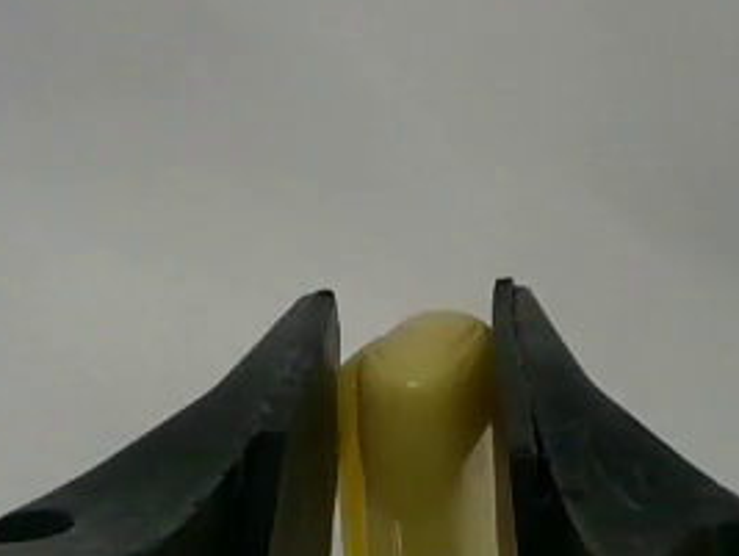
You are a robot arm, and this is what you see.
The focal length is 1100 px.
Given the spot at pixel (336, 272) and the small yellow cap at (416, 471), the farther one from the lens is the spot at pixel (336, 272).
The distance between the lens and the spot at pixel (441, 302) is 39 cm.
Along the camera's viewing axis, the spot at pixel (303, 100) is 43 cm out.
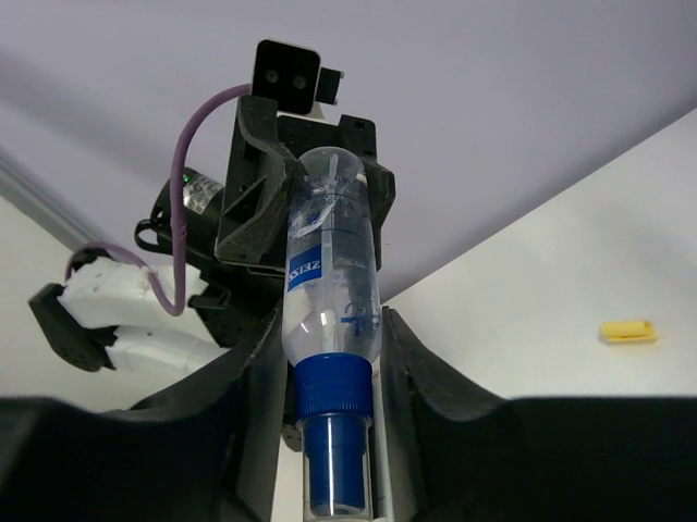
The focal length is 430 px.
Given the spot at pixel (46, 291) and the spot at pixel (301, 277), the farther one from the lens is the spot at pixel (46, 291).
The distance between the lens and the spot at pixel (105, 46) is 51 cm.
Along the camera's viewing axis, the spot at pixel (92, 232) is 64 cm out.
